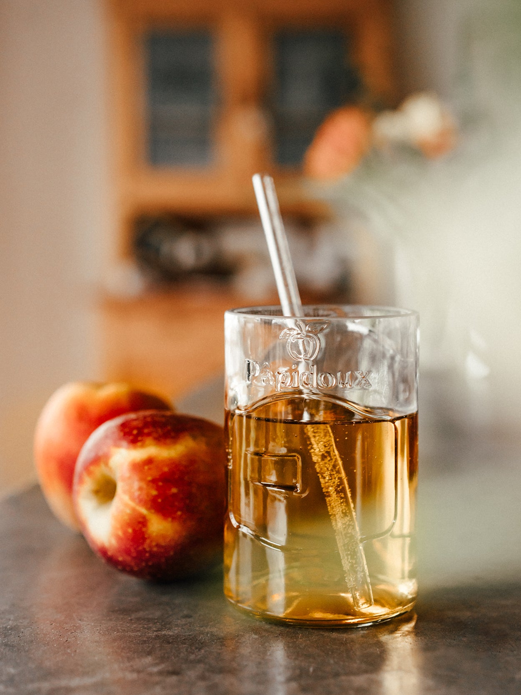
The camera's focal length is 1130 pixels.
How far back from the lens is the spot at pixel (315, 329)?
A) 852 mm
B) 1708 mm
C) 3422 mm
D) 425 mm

D

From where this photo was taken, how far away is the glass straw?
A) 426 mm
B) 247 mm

A

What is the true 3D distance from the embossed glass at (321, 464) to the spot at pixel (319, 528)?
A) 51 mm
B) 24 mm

B

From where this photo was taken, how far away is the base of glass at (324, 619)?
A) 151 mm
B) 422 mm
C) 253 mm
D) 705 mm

B

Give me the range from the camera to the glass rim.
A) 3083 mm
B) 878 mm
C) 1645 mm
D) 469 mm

D

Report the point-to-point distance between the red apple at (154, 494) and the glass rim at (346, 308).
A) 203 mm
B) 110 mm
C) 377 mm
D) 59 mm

B

